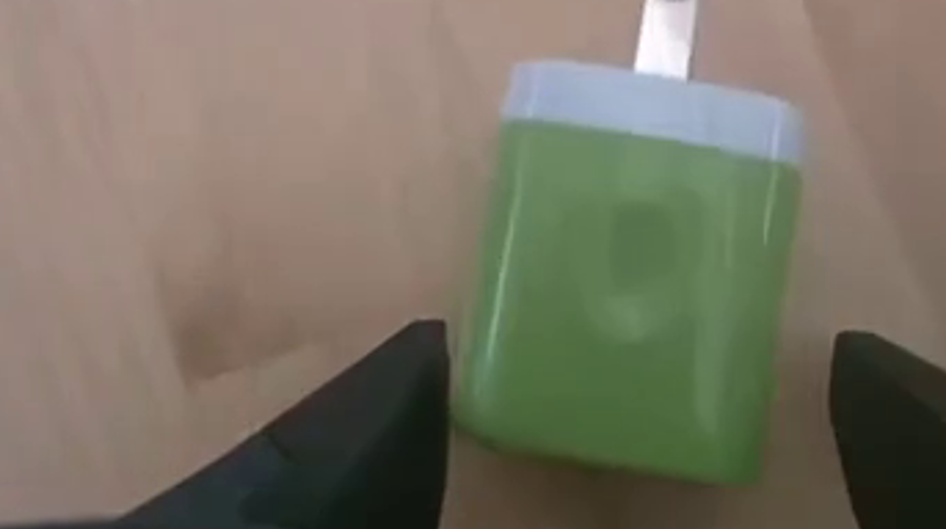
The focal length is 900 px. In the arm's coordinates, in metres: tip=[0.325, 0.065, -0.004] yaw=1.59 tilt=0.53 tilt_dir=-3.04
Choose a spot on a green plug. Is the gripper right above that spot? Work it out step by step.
Green plug: at (635, 276)
Spot straight below the gripper: (670, 381)
Gap right in the image ≈ -0.005 m
Gap up in the image ≈ 0.009 m
Image right, in the arm's axes = (cos(yaw), sin(yaw)) = (cos(1.59), sin(1.59)) = (-0.019, 1.000)
Image up, in the arm's axes = (-sin(yaw), cos(yaw)) = (-1.000, -0.019)
Move = gap right × image right + gap up × image up = -0.005 × (-0.019, 1.000) + 0.009 × (-1.000, -0.019) = (-0.009, -0.005) m
Target = tip + move = (0.325, 0.065) + (-0.009, -0.005) = (0.316, 0.060) m
Length of the move = √((-0.009)² + (-0.005)²) = 0.010 m
Lined up (within 0.02 m)? 0.010 < 0.02, so yes
